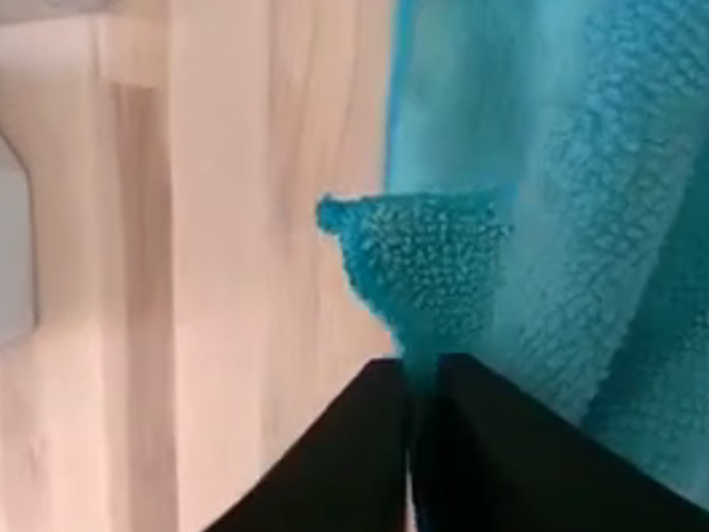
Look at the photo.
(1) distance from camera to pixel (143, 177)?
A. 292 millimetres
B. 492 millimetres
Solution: A
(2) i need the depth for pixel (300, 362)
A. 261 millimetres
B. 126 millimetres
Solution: A
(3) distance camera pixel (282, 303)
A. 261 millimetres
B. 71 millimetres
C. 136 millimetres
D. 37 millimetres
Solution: A
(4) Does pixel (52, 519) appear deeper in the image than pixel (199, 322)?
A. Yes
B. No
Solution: A
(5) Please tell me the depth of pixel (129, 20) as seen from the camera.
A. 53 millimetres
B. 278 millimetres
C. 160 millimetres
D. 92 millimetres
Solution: B
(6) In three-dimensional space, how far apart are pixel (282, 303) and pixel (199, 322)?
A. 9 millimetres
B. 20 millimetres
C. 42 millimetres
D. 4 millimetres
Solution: C
